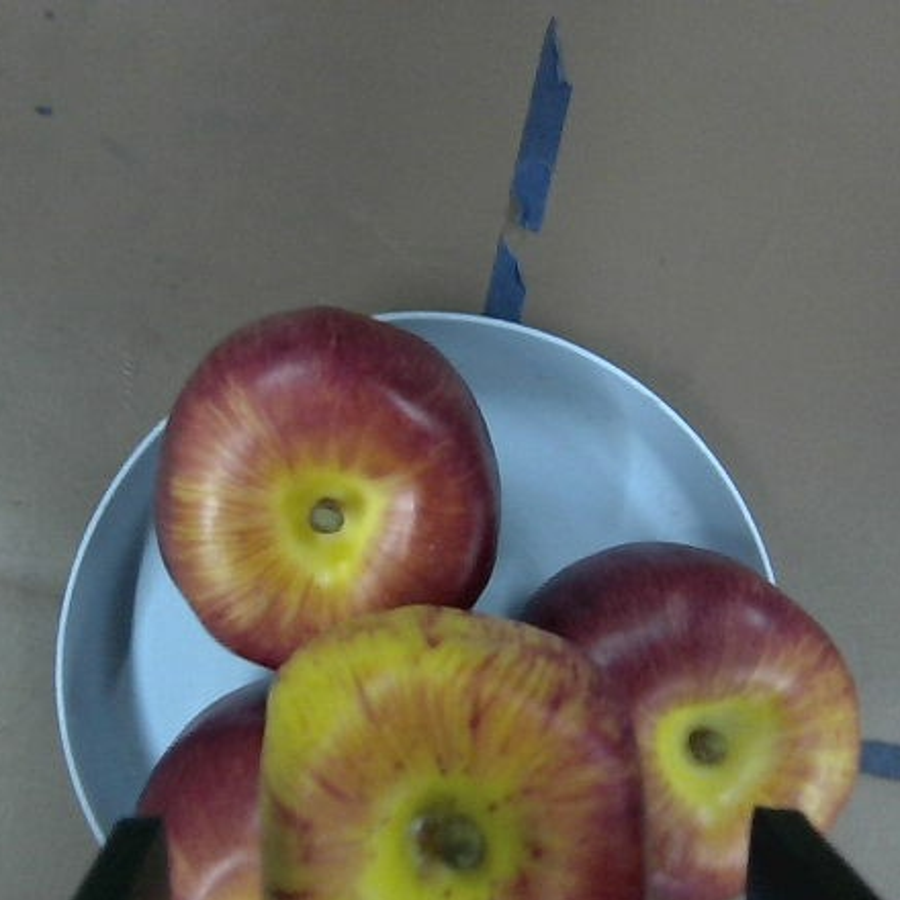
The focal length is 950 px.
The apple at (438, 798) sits 4 cm from the gripper's fingertips.
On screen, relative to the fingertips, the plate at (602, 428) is higher.
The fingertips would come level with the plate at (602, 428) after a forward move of 9 cm.
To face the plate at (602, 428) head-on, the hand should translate 4 cm to the right and 7 cm up.
